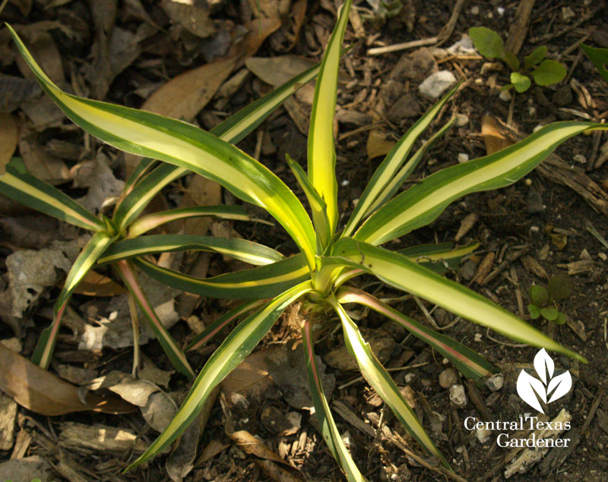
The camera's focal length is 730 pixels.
the yucca leaf near (184, 154) depth estimate - 35.8 cm.
distance the small green seedling near (530, 61) to the wood chip near (99, 439) - 35.4 cm.
depth reading for the wood chip near (99, 439) - 42.6 cm.
sensor-to-small green seedling near (530, 61) distance - 46.5 cm.
